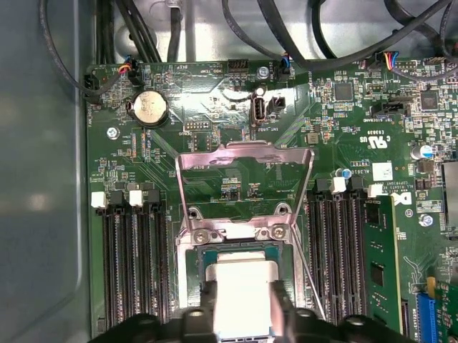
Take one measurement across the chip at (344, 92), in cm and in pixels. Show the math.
True size ≈ 1.2 cm
Endpoints: (334, 92), (352, 92)
Apparent size = 352 - 334 = 18 px
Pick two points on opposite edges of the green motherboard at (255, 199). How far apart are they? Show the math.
True size ≈ 21.8 cm
Endpoints: (92, 199), (446, 201)
Apparent size = √((446 - 92)² + (201 - 199)²) = 354 px
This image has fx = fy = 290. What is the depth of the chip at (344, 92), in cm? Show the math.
Depth = focal length · true size / apparent size = 290 · 1.2 / 18 = 19.3 cm
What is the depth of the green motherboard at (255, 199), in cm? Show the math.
Depth = focal length · true size / apparent size = 290 · 21.8 / 354 = 17.9 cm
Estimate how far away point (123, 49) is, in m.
0.193
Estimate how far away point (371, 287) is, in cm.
16.6
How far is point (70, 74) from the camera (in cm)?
16.1
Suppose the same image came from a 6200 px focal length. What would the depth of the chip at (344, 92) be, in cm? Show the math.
Depth = focal length · true size / apparent size = 6200 · 1.2 / 18 = 413.3 cm
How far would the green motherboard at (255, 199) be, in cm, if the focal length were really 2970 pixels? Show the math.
Depth = focal length · true size / apparent size = 2970 · 21.8 / 354 = 182.9 cm
